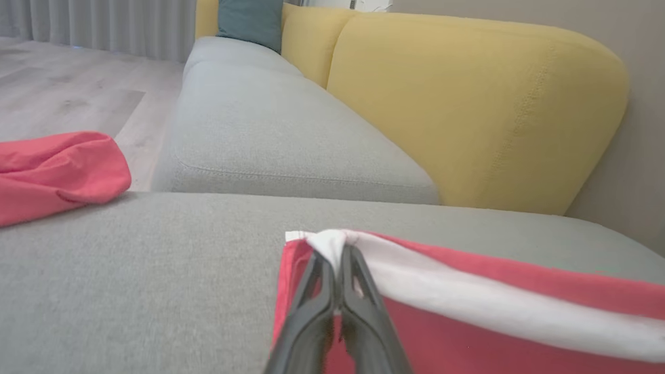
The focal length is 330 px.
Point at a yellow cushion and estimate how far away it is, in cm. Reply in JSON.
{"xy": [493, 96], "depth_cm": 64.7}
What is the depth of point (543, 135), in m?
0.628
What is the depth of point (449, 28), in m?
0.818
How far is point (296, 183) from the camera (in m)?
0.578
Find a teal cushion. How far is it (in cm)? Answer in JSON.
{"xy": [249, 1], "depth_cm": 229.4}
